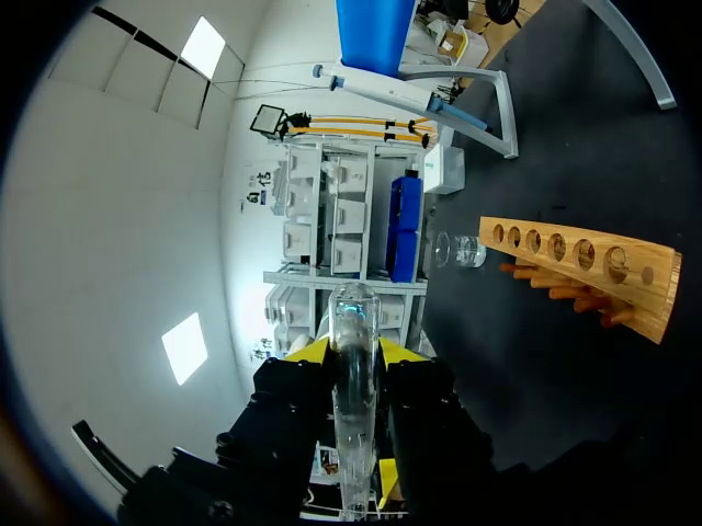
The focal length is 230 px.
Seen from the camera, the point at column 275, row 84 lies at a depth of 2044 mm.
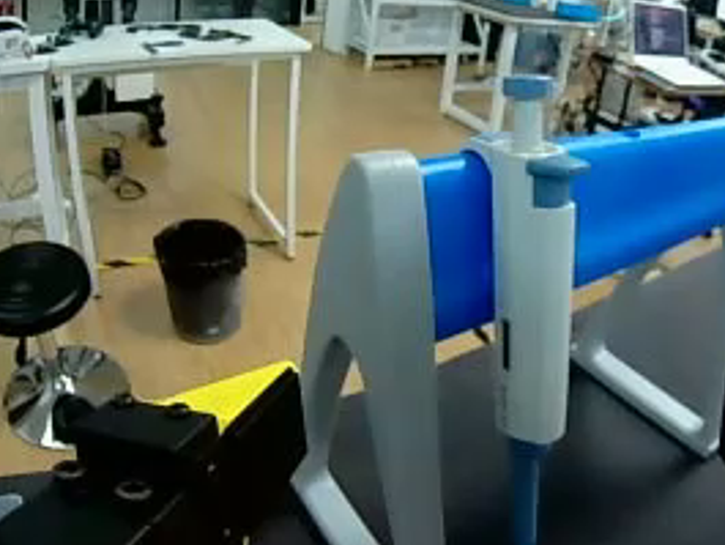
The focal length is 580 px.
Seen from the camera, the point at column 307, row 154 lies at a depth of 2843 mm.
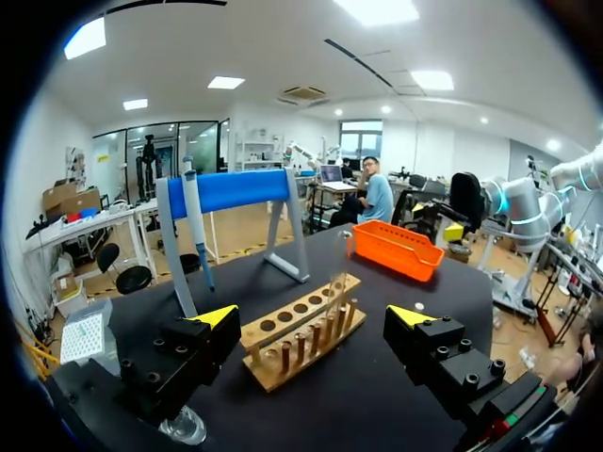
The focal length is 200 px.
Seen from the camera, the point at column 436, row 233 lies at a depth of 1378 mm.
